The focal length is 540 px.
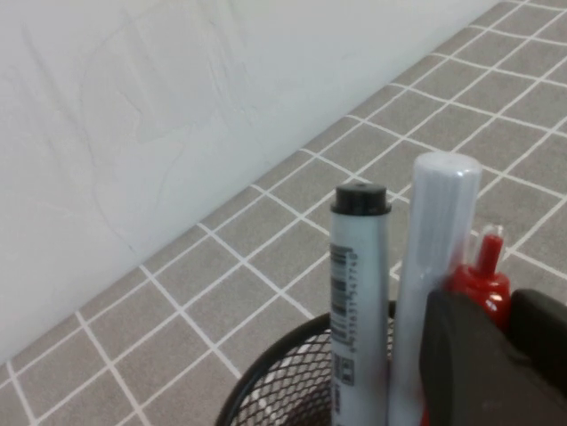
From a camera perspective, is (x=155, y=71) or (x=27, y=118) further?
(x=155, y=71)

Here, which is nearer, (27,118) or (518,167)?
(27,118)

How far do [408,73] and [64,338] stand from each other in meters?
0.314

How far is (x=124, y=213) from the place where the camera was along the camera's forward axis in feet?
1.116

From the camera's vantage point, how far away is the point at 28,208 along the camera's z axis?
304mm

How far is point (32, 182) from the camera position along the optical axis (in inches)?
11.79

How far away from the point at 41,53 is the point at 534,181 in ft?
0.897

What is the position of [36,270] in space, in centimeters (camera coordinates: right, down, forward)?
(-14.7, 3.4, 32.1)

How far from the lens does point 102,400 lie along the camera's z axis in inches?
11.26

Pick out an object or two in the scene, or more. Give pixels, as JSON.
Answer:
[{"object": "black-capped marker", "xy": [359, 294]}, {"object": "grey marker", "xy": [434, 266]}, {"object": "red pen", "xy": [484, 279]}]

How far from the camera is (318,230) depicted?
0.331 metres

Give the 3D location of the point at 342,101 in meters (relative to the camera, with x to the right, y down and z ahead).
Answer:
(0.044, -0.084, 0.409)

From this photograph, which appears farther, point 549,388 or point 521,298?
point 521,298

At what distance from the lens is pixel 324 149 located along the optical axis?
39.0 centimetres

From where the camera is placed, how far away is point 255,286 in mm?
312

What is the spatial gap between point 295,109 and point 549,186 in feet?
0.566

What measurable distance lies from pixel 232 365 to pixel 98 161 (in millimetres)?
142

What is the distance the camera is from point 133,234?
0.349 m
